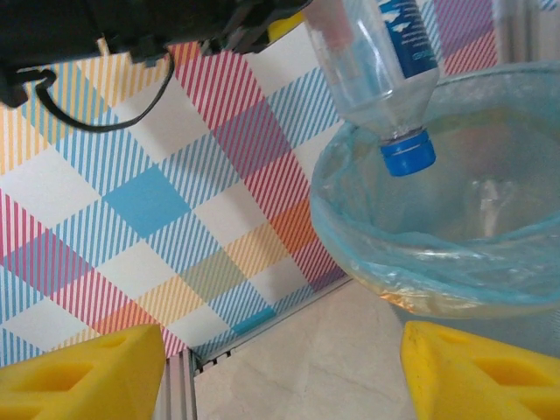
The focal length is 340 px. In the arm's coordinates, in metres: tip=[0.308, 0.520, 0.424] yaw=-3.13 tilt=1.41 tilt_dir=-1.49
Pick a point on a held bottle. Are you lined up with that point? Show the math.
Held bottle: at (375, 62)
Going straight down, the gripper lands: below the picture
Error right in the picture ≈ 0.065 m
Error up in the picture ≈ 0.149 m
Picture right, in the arm's axes = (cos(yaw), sin(yaw)) = (cos(-3.13), sin(-3.13)) = (-1.000, -0.012)
Picture up, in the arm's axes = (-sin(yaw), cos(yaw)) = (0.012, -1.000)
Move = error right * picture right + error up * picture up = 0.065 * (-1.000, -0.012) + 0.149 * (0.012, -1.000) = (-0.063, -0.150) m
Goal = tip + move = (0.308, 0.520) + (-0.063, -0.150) = (0.245, 0.370) m
Length of the move = sqrt((-0.063)^2 + (-0.150)^2) = 0.163 m
Lined up (within 0.02 m)? 0.163 >= 0.02, so no
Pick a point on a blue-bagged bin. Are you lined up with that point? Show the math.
Blue-bagged bin: at (438, 255)
Going straight down, the gripper lands: below the picture
Error right in the picture ≈ 0.068 m
Error up in the picture ≈ 0.117 m
Picture right, in the arm's axes = (cos(yaw), sin(yaw)) = (cos(-3.13), sin(-3.13)) = (-1.000, -0.012)
Picture up, in the arm's axes = (-sin(yaw), cos(yaw)) = (0.012, -1.000)
Move = error right * picture right + error up * picture up = 0.068 * (-1.000, -0.012) + 0.117 * (0.012, -1.000) = (-0.067, -0.118) m
Goal = tip + move = (0.308, 0.520) + (-0.067, -0.118) = (0.241, 0.402) m
Length of the move = sqrt((-0.067)^2 + (-0.118)^2) = 0.136 m
Lined up (within 0.02 m)? 0.136 >= 0.02, so no
